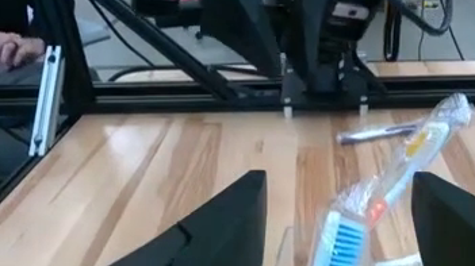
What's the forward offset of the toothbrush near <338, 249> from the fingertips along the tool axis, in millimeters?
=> 46 millimeters
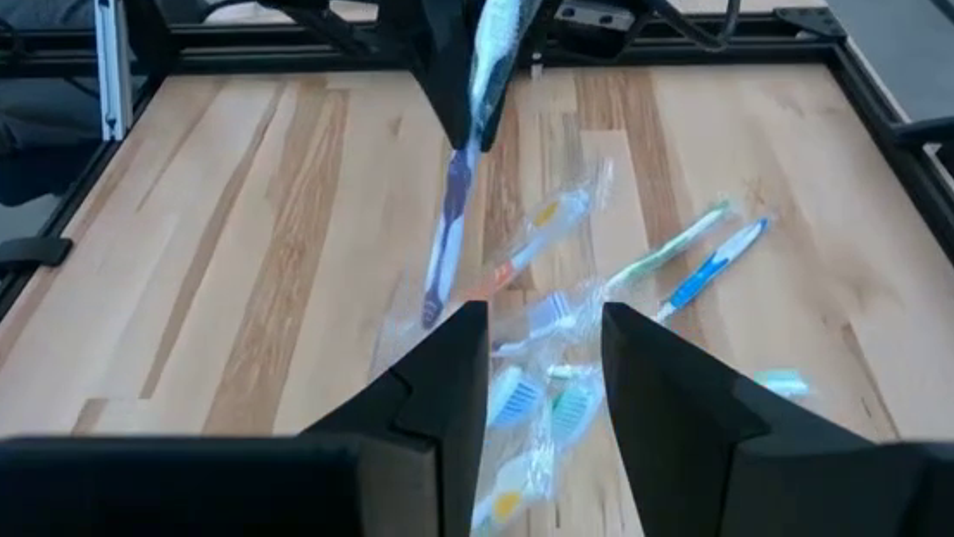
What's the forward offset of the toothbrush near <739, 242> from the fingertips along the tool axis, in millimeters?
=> 306 millimeters
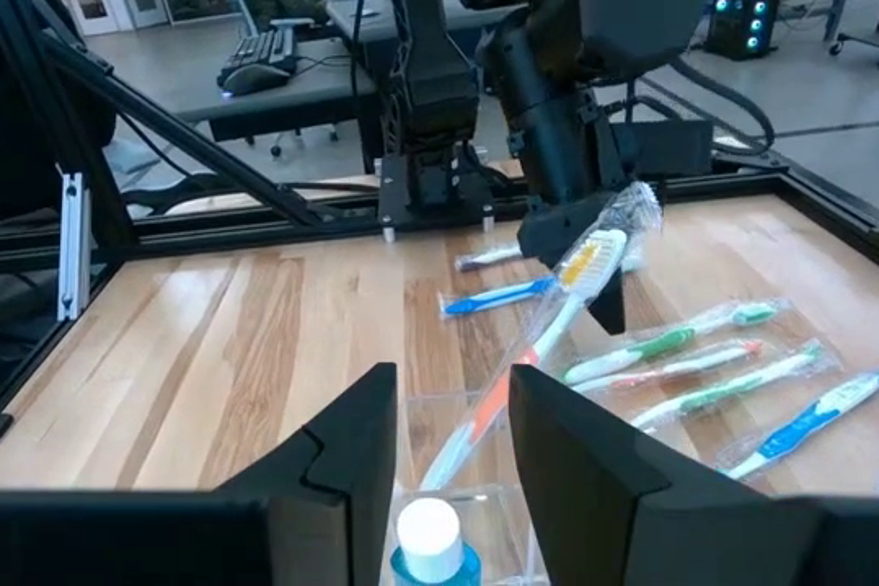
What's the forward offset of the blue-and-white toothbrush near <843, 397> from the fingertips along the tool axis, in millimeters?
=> 183 millimeters
